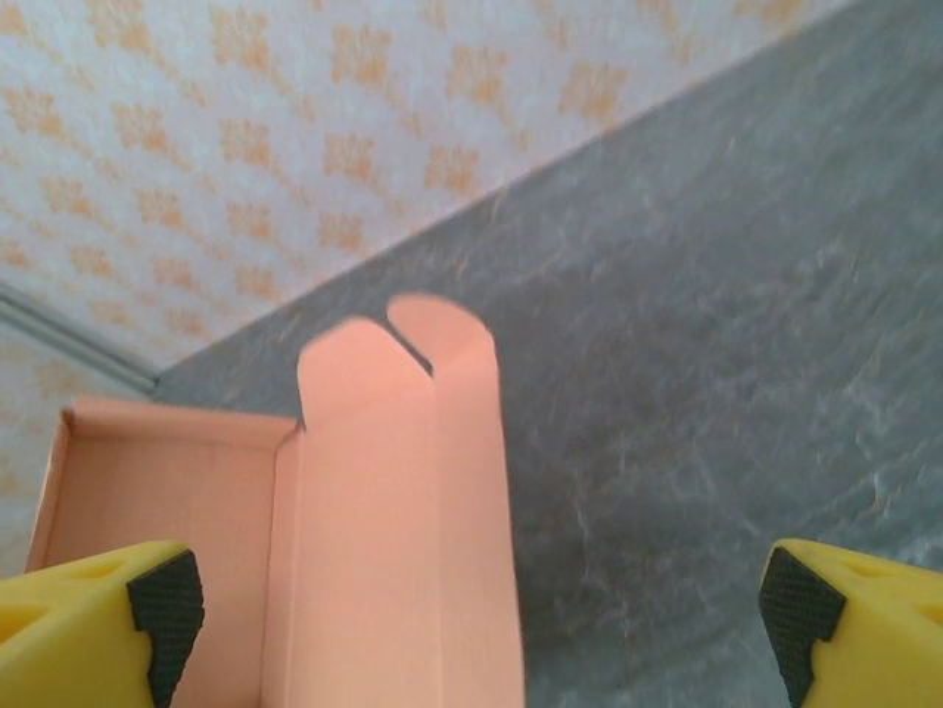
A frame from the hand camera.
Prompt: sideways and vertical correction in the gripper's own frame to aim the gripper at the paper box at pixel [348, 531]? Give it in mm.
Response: 60 mm left and 121 mm down.

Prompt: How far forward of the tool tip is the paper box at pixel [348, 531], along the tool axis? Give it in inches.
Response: About 5 in.

